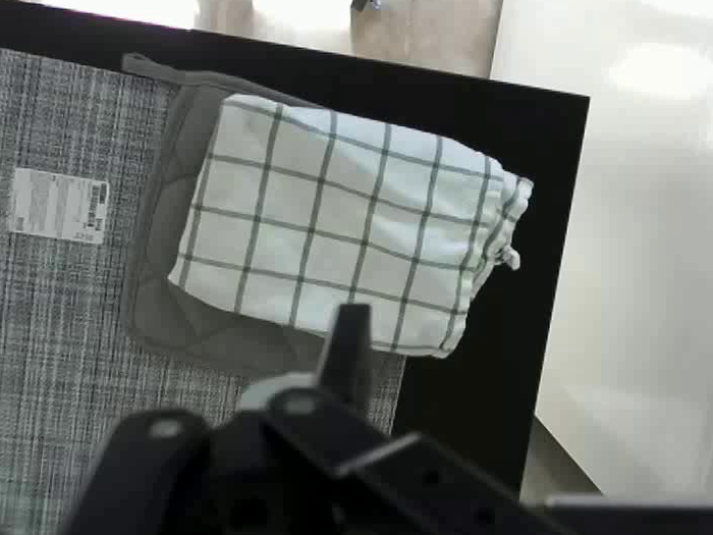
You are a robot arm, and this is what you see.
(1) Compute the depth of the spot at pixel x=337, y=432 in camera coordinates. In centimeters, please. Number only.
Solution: 10.8
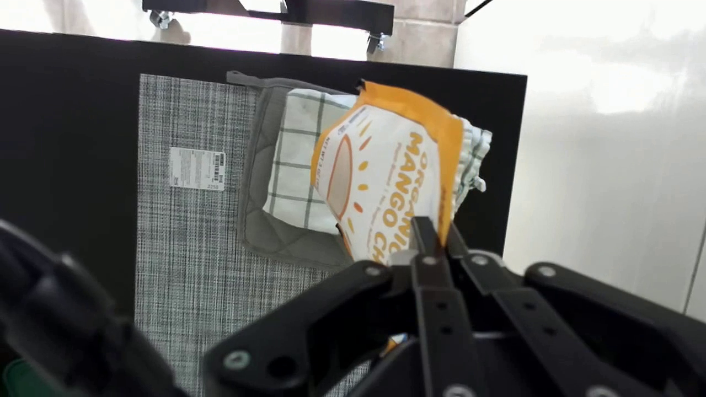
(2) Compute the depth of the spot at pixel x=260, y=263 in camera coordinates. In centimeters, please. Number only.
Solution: 49.2
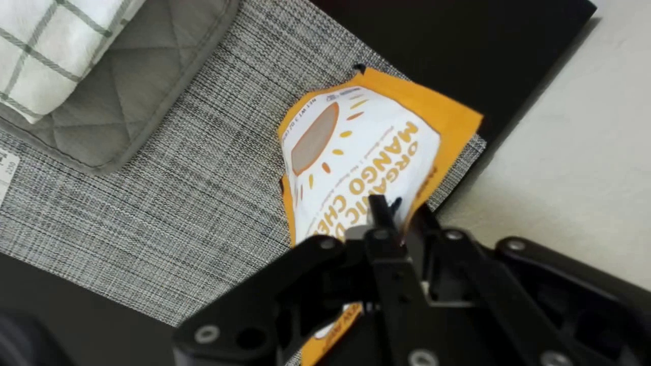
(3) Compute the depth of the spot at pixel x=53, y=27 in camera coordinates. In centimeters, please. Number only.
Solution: 24.5
